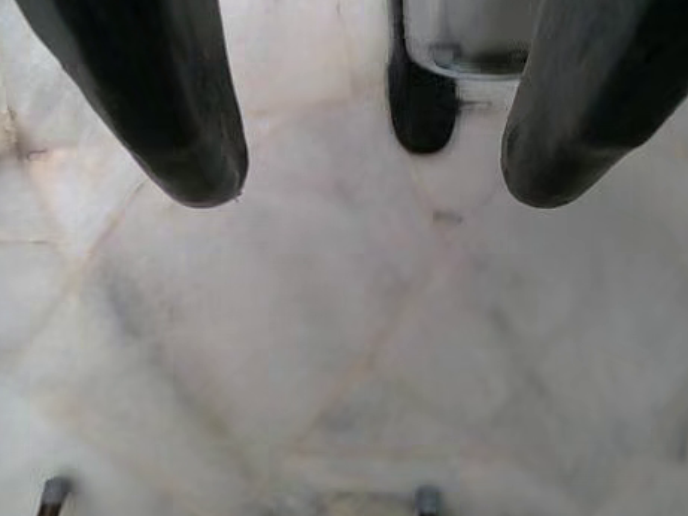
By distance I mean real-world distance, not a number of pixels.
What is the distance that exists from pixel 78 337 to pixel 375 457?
13.85 inches

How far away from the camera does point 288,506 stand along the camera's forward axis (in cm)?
67.3

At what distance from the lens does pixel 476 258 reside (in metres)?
0.65

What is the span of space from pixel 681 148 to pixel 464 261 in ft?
0.86

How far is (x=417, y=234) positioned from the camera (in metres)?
0.65

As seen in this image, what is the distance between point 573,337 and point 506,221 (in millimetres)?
152

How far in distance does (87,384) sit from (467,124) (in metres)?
0.50

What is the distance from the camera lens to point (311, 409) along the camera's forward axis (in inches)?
26.13

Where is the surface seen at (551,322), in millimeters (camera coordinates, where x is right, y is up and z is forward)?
(231, -71, 654)

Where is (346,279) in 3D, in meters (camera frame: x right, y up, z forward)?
(0.003, -0.022, 0.651)

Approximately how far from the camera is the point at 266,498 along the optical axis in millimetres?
673

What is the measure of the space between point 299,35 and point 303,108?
0.251 feet

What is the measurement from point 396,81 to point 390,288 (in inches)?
8.72

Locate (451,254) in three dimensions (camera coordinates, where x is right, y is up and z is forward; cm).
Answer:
(11.8, 0.5, 64.9)

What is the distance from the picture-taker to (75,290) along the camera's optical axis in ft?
2.14

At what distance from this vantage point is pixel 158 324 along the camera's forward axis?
65.6 centimetres

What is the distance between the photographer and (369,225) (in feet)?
2.12

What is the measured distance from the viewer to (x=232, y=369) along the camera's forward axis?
66.0 centimetres
